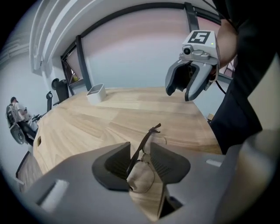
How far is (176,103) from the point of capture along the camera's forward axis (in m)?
0.270

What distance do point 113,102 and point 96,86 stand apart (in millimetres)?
224

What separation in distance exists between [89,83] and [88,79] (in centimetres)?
8.1

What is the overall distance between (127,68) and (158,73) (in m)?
0.430

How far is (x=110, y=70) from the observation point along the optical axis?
0.899m

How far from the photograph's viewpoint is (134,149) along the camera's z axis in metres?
0.137

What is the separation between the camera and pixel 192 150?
110 millimetres

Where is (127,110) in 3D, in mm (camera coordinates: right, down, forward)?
(-47, -3, 264)

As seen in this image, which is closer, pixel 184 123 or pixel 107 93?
pixel 184 123

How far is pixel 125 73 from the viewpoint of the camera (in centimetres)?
88.6

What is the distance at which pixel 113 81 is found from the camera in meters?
0.996

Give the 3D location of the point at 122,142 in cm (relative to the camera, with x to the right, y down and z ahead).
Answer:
(-4.2, 7.7, 14.9)

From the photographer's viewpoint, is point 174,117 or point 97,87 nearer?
point 174,117

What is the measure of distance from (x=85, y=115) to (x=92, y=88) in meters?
0.236

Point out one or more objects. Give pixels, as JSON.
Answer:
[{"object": "glasses", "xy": [142, 173]}]

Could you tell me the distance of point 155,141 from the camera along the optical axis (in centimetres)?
14.2

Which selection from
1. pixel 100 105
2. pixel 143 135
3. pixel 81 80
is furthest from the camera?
pixel 81 80

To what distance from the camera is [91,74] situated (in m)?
1.013
